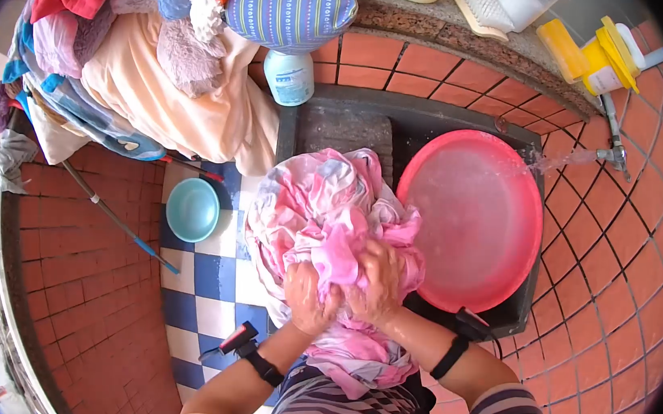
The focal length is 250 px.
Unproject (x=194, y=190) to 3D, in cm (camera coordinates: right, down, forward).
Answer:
(-68.6, -8.5, 110.7)

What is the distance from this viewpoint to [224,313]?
1.644 m

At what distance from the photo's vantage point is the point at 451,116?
1.630ft

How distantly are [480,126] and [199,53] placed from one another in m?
0.583

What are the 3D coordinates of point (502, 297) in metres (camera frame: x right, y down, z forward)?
(0.443, 0.228, 0.496)

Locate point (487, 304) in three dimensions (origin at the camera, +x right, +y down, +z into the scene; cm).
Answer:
(39.5, 24.1, 49.9)

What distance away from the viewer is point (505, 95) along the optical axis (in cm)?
39.2

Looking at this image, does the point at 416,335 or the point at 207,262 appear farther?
the point at 207,262

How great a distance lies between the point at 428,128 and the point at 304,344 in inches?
20.24

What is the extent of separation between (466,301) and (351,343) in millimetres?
336

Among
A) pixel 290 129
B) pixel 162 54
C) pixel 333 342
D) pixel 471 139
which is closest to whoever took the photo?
pixel 162 54

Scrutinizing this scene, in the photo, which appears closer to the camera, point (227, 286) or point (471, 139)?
point (471, 139)

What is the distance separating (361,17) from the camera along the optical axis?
0.274m

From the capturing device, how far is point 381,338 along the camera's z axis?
37.3 centimetres

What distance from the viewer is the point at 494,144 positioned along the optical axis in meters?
0.509

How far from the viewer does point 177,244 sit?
3.981 feet

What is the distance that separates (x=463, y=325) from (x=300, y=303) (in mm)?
258

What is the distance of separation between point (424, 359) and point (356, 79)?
52.6 centimetres

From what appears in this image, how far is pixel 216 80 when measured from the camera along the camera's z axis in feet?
0.957

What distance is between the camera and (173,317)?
1075mm

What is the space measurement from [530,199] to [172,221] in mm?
1441

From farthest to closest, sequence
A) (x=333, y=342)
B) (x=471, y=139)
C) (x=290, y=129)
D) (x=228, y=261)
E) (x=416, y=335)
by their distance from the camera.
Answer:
(x=228, y=261)
(x=471, y=139)
(x=290, y=129)
(x=333, y=342)
(x=416, y=335)
